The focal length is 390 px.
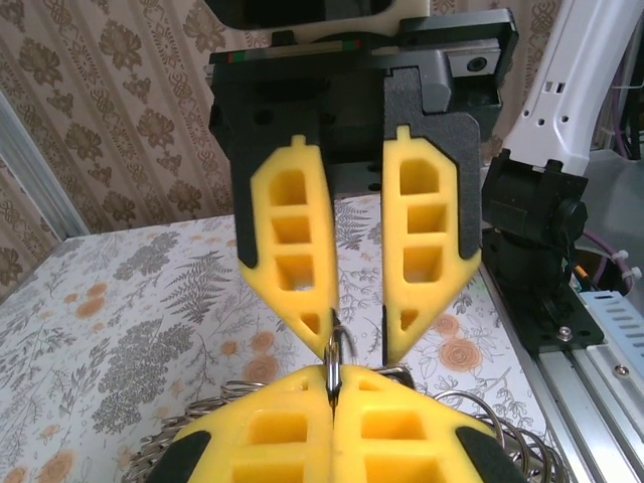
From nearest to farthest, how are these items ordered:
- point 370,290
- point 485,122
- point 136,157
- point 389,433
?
1. point 389,433
2. point 485,122
3. point 370,290
4. point 136,157

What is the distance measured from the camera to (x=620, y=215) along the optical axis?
0.510 metres

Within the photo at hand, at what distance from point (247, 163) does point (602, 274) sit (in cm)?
47.5

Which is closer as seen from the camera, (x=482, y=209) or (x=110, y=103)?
(x=482, y=209)

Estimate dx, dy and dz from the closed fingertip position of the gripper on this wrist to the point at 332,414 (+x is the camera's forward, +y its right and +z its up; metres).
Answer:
(-0.024, -0.001, 0.004)

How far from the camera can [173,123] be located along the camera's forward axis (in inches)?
26.46

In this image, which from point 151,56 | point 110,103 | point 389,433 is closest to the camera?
point 389,433

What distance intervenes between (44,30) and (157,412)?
1.957 feet

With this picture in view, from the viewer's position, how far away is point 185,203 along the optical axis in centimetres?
76.7

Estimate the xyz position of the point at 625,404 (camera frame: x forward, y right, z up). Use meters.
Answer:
(0.317, 0.245, -0.132)

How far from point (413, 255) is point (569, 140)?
300mm

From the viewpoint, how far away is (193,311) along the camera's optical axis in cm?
50.8

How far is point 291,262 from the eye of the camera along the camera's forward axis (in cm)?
11.2

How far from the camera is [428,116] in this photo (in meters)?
0.107

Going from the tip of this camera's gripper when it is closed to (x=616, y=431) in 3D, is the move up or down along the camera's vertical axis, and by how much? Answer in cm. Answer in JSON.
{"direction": "down", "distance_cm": 11.4}

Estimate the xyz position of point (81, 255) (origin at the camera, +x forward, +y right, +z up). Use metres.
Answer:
(0.685, -0.431, -0.023)

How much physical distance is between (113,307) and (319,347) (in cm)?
53.2

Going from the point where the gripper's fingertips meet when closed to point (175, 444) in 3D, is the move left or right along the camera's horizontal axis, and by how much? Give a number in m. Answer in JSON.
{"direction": "left", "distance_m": 0.025}

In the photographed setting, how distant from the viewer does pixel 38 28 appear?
59.4 cm

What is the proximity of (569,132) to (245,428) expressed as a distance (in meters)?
0.364

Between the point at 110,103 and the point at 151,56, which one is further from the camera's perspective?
the point at 110,103

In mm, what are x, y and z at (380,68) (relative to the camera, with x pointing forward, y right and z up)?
(112, 16, 50)

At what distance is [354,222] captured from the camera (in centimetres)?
61.3

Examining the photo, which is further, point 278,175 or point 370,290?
point 370,290

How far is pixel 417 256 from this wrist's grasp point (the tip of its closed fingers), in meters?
0.041

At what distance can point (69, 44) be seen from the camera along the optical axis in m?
0.606

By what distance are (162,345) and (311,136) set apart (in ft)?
1.418
